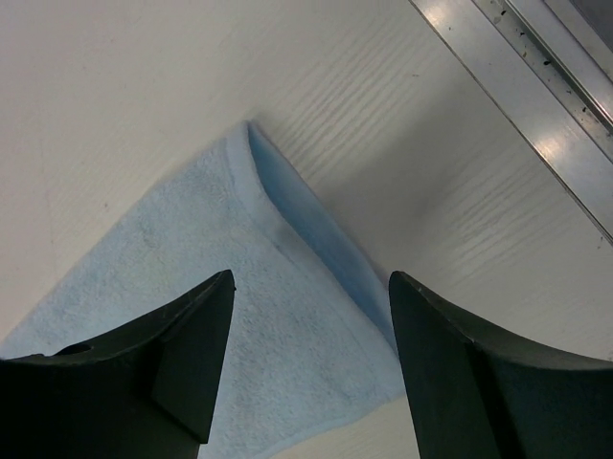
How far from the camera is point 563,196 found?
161 mm

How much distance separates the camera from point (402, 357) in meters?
0.13

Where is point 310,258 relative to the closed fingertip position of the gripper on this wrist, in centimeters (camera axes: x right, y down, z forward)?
(0.0, -0.6, 4.2)

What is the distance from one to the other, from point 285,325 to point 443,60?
15.0cm

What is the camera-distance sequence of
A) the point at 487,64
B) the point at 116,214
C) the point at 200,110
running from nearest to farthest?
the point at 487,64 < the point at 200,110 < the point at 116,214

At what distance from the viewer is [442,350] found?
89 mm

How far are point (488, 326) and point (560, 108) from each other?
0.12 m

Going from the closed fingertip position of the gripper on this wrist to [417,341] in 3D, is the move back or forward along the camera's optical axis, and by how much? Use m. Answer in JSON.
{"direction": "back", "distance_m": 0.038}

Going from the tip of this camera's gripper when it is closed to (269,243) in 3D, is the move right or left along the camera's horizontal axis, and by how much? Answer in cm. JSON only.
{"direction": "left", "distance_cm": 2.1}

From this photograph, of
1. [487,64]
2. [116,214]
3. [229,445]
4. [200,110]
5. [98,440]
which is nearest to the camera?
[98,440]

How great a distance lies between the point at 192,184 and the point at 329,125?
0.251ft

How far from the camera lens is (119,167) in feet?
0.66

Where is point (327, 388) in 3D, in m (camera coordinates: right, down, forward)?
(0.007, 0.086, 0.211)

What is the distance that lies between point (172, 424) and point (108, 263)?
161mm

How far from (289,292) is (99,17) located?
6.52 inches

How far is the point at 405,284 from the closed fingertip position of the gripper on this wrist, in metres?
0.04

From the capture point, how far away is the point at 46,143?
207 mm

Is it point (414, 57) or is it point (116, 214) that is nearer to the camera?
point (414, 57)

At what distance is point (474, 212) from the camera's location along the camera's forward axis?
0.558 ft

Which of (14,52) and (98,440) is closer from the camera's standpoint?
(98,440)

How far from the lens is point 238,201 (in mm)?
191

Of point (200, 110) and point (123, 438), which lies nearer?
point (123, 438)

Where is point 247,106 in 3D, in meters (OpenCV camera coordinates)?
(-0.032, -0.061, 0.178)

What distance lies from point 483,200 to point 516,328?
0.216 feet

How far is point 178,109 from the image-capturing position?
18.6 centimetres

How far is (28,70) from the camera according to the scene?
197 millimetres

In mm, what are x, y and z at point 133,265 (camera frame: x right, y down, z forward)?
(-104, 17, 216)
